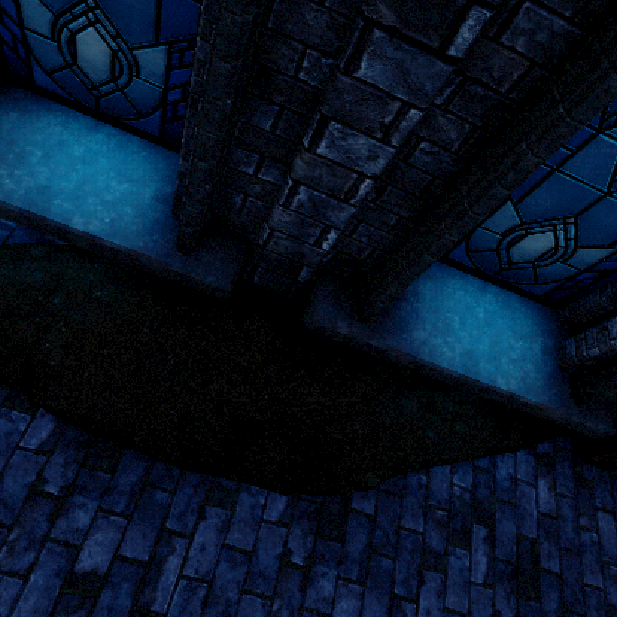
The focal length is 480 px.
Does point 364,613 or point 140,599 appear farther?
point 364,613

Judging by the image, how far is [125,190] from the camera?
3.04m

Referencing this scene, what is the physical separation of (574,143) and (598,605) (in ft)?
10.9

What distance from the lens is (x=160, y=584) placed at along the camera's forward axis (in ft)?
9.53

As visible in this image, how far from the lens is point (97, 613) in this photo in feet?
9.11

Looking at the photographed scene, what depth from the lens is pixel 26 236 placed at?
11.1 ft

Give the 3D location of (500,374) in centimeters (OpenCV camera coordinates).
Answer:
(137, 44, 344)

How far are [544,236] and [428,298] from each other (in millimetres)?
886

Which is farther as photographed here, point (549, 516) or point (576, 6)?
point (549, 516)

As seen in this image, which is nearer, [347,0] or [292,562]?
[347,0]

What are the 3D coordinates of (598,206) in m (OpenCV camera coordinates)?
(1.74, -0.62, 2.73)

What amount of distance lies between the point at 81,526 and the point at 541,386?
3091mm

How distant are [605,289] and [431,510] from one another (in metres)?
1.99

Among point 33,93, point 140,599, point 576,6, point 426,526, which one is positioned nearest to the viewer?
point 576,6

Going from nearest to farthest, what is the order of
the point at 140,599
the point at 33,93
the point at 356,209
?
the point at 356,209 < the point at 140,599 < the point at 33,93

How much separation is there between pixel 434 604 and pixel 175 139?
347 cm

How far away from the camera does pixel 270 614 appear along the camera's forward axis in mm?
3017

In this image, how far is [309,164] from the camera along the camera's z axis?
2.37 meters

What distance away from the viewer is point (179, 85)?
2702 mm

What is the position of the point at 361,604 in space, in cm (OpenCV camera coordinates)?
(34, 178, 319)

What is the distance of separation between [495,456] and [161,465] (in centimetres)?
250

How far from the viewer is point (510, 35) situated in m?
1.63

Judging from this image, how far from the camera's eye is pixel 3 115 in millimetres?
2954
